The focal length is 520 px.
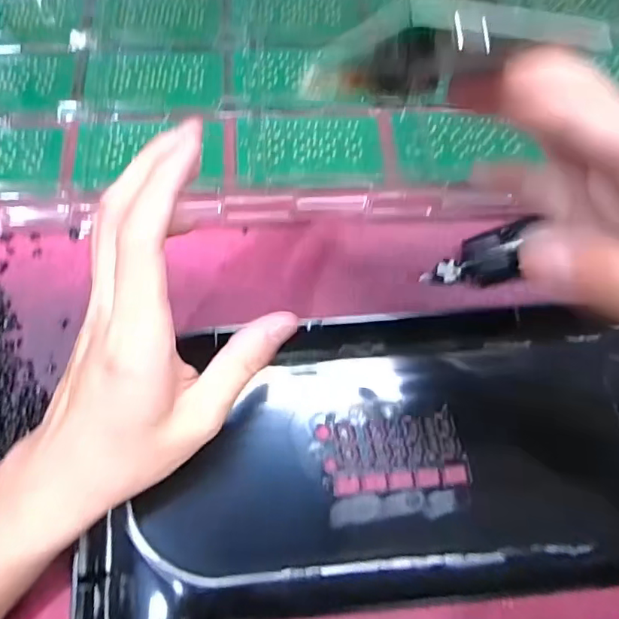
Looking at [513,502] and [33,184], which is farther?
[513,502]

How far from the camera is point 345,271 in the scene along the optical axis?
0.360 meters

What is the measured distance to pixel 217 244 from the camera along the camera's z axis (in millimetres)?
352

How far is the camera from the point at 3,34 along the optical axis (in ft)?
1.198

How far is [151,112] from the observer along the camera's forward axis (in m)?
0.365

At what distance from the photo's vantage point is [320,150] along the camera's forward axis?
1.214ft

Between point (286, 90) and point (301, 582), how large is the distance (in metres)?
0.321

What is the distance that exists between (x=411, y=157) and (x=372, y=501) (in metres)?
0.227

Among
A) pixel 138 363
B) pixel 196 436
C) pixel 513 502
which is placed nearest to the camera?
pixel 138 363

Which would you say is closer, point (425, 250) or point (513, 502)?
point (425, 250)

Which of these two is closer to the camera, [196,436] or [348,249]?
[196,436]

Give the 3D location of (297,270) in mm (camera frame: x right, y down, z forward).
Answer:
(-10, -30, 356)

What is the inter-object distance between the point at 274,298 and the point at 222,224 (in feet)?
0.208

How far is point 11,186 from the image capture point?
338 millimetres

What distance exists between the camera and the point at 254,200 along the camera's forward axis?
35.7cm

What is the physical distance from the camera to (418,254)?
0.365 metres

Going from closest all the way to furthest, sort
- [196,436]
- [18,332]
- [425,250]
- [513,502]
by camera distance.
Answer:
[196,436] < [18,332] < [425,250] < [513,502]

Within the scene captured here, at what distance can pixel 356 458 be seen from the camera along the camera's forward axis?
0.328 metres

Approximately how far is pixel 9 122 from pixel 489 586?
42.4 cm

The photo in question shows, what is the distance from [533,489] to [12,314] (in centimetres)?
41.9

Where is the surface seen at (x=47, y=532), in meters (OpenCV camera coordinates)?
(-0.109, 0.089, 0.221)

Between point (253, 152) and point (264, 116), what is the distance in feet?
0.108

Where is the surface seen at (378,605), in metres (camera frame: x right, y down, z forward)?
(0.033, 0.151, 0.312)
